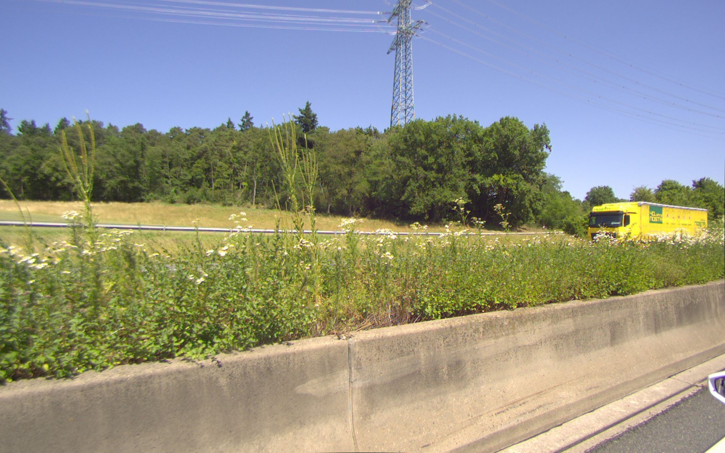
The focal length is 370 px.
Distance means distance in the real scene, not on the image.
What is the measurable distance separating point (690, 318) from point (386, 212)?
67.6m

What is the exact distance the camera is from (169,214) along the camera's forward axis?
68.1m

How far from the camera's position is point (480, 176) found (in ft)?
197

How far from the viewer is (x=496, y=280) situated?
131 inches

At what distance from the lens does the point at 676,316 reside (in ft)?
15.4

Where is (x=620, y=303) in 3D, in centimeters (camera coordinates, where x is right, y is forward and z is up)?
(270, 393, -76)

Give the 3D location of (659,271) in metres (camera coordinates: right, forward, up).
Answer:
(3.68, 4.65, -0.51)

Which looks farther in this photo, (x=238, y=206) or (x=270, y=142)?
(x=238, y=206)

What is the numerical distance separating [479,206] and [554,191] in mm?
18501

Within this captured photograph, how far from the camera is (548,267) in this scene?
12.7 feet

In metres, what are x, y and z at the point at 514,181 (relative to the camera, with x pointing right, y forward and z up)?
(23.54, 58.84, 7.28)

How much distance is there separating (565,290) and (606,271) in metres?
0.91

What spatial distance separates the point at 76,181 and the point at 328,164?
67.4 meters

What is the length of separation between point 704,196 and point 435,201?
5482 centimetres

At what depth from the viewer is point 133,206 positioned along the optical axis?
75020 millimetres

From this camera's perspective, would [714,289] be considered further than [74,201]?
Yes

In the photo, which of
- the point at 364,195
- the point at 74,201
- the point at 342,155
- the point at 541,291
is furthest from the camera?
the point at 364,195

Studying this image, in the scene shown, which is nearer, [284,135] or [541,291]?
[284,135]

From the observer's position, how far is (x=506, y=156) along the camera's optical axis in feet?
202

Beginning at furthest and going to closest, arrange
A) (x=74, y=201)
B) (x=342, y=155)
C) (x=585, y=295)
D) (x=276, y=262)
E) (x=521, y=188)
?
(x=342, y=155), (x=521, y=188), (x=585, y=295), (x=276, y=262), (x=74, y=201)

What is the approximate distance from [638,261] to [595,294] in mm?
1279

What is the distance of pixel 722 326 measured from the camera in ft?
17.4

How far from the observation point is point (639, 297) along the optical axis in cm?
417
